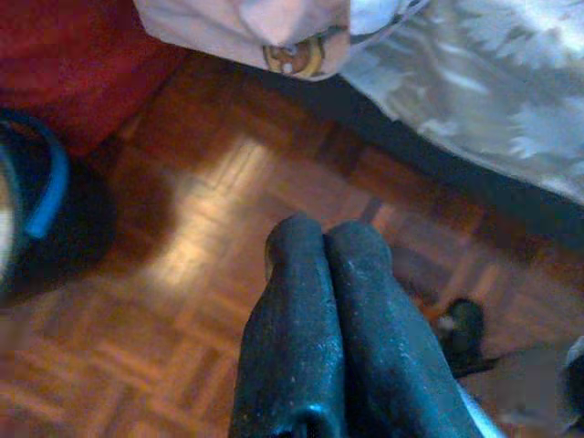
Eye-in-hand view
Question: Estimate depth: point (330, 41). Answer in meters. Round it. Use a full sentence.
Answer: The range from the camera to point (330, 41) is 0.28 m.

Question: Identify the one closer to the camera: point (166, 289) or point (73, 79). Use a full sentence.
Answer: In the comparison between point (166, 289) and point (73, 79), the closer to the camera is point (73, 79).

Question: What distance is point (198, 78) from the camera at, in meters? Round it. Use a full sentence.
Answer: The range from the camera to point (198, 78) is 0.67 m.

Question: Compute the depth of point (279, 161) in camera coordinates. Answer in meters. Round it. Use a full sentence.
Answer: Point (279, 161) lies at roughly 0.67 m from the camera.

